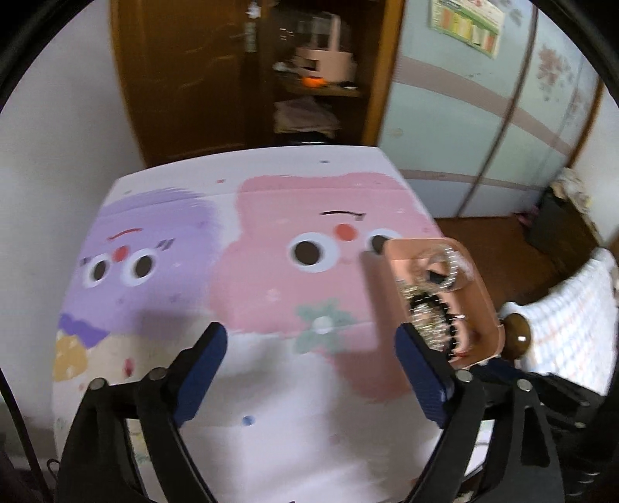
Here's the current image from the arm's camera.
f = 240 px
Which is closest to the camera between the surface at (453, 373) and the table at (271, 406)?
surface at (453, 373)

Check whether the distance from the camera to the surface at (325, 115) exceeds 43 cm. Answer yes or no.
Yes.

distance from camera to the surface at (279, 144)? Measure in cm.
111.3

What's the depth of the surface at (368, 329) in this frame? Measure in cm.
24.6

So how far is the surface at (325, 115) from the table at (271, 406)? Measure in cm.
121.0

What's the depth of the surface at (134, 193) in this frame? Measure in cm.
37.3

